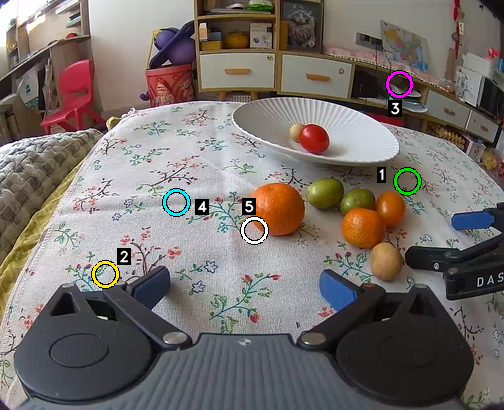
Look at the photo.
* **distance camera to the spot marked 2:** 5.7 in
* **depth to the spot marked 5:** 7.2 in
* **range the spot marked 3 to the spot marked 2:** 62.5 in
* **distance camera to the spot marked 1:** 9.5 in
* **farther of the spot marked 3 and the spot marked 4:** The spot marked 3
